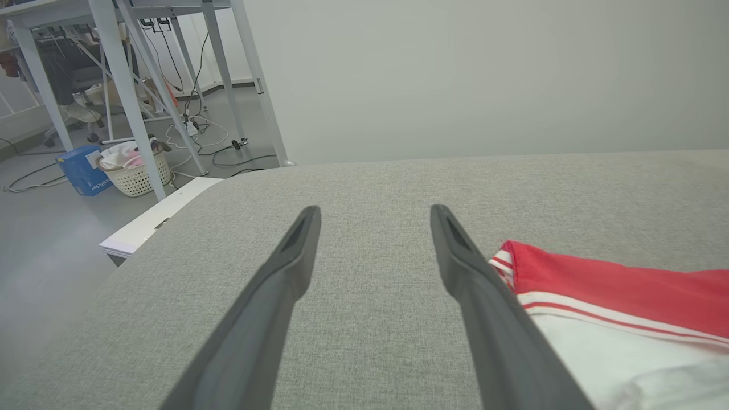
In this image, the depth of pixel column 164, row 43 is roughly 2293 millimeters.
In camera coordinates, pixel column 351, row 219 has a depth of 313 millimeters.
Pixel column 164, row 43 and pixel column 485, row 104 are 2828 millimeters apart.
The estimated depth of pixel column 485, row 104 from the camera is 578 millimeters.
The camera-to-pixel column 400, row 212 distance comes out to 312 millimeters.
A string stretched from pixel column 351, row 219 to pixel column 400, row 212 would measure 56 millimeters.
